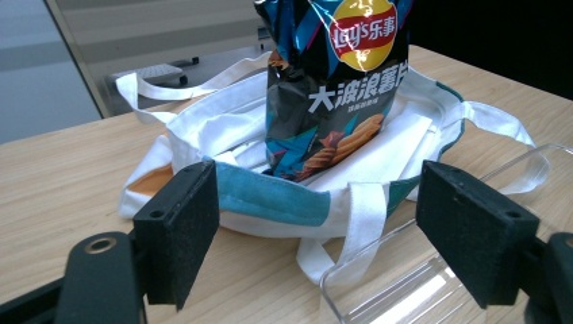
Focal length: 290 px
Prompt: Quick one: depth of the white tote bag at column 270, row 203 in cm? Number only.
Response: 19.6

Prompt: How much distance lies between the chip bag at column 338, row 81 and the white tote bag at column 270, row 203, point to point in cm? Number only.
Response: 10.6

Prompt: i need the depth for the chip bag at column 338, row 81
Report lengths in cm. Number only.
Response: 22.3

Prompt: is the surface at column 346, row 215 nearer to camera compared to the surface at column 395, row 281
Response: Yes.

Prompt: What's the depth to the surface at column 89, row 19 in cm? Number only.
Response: 109.6

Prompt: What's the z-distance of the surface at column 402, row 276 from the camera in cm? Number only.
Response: 24.3

